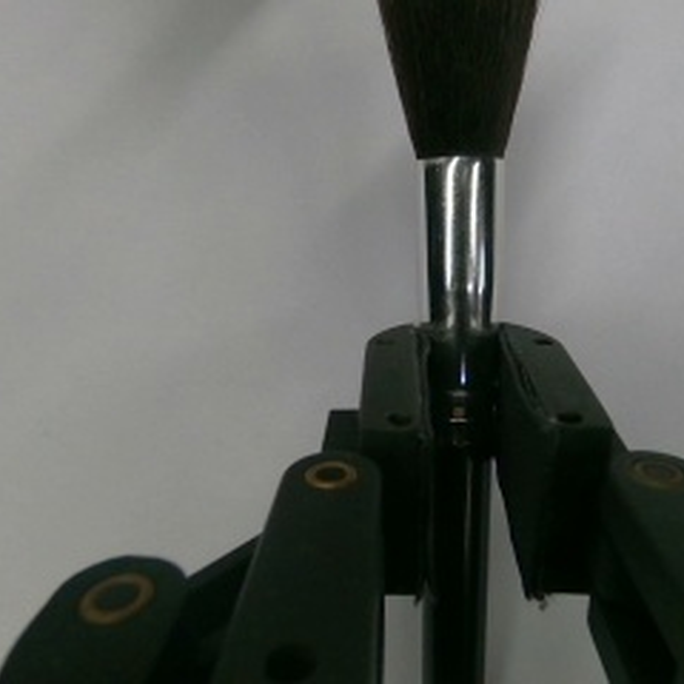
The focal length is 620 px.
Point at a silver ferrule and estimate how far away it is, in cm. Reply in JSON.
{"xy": [460, 178], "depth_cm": 8.4}
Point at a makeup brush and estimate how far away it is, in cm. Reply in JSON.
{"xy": [457, 38], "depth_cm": 8.0}
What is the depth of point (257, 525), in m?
0.13
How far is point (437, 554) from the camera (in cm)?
9.0
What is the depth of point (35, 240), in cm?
13.7
